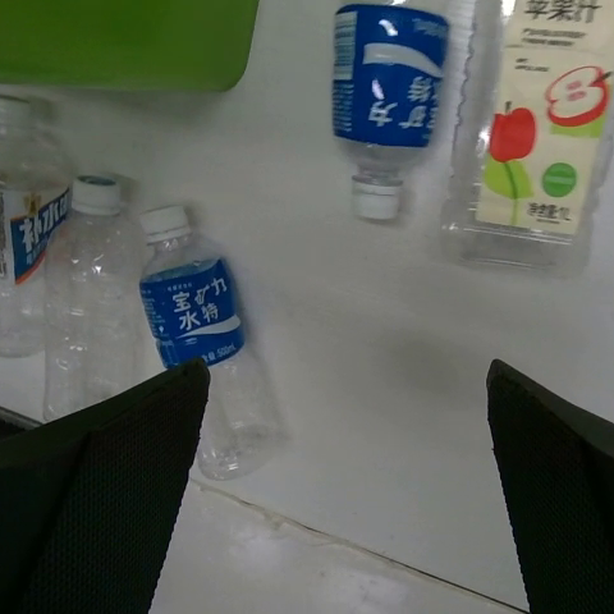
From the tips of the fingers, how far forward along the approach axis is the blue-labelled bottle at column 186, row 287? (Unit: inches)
6.0 in ahead.
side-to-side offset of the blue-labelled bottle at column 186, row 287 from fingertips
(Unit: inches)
4.8 in to the left, roughly.
